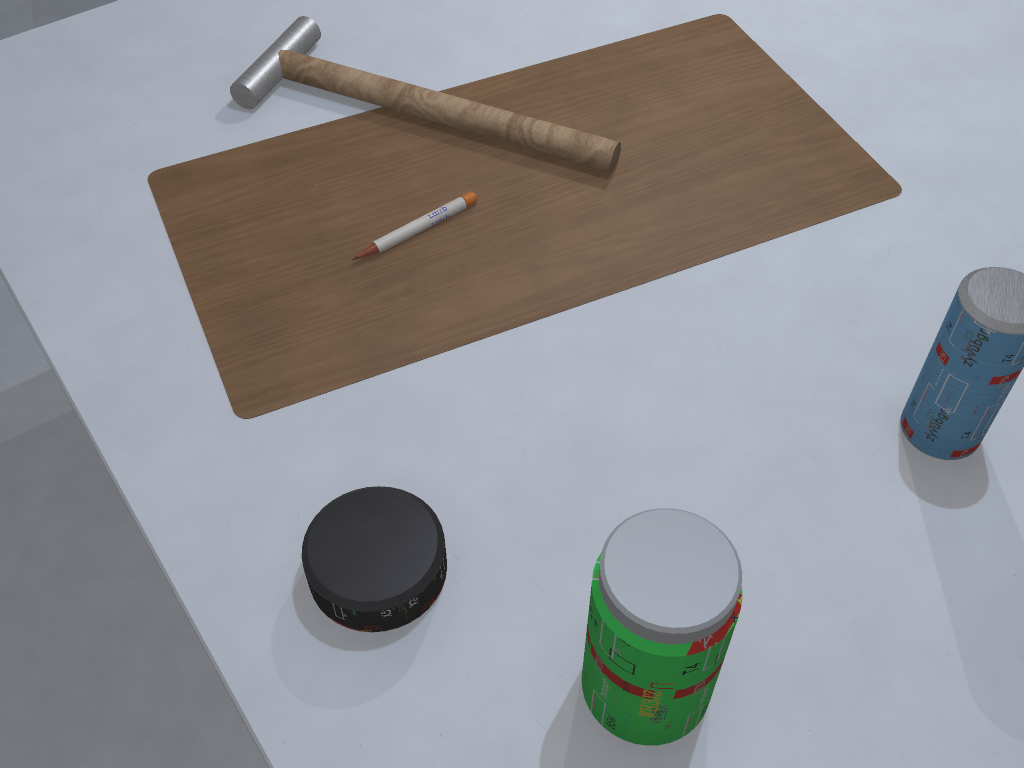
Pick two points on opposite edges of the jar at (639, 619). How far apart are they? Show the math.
True span ≈ 7.0 cm
Opposite edges: (589, 603), (727, 649)
Span in the image = sqrt((727 - 589)^2 + (649 - 603)^2) = 145 px
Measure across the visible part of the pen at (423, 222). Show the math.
True span ≈ 11.4 cm
Opposite edges: (352, 260), (475, 195)
Span in the image = sqrt((475 - 352)^2 + (260 - 195)^2) = 139 px
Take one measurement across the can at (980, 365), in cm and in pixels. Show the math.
True span ≈ 5.1 cm
Opposite edges: (933, 345), (1014, 381)
Span in the image = sqrt((1014 - 933)^2 + (381 - 345)^2) = 89 px
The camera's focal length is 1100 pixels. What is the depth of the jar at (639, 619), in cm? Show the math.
Distance = focal length * true span / span in the image = 1100 * 7.0 / 145 = 53.1 cm
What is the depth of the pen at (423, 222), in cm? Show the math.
Distance = focal length * true span / span in the image = 1100 * 11.4 / 139 = 90.2 cm
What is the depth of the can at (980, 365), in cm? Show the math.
Distance = focal length * true span / span in the image = 1100 * 5.1 / 89 = 63.0 cm
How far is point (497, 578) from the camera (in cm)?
67.4
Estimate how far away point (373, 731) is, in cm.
61.5
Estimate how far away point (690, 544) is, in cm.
52.9
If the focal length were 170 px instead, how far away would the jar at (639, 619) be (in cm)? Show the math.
Distance = focal length * true span / span in the image = 170 * 7.0 / 145 = 8.2 cm
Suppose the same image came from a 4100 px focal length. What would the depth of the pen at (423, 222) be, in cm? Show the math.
Distance = focal length * true span / span in the image = 4100 * 11.4 / 139 = 336.3 cm
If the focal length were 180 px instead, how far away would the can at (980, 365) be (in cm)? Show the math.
Distance = focal length * true span / span in the image = 180 * 5.1 / 89 = 10.3 cm
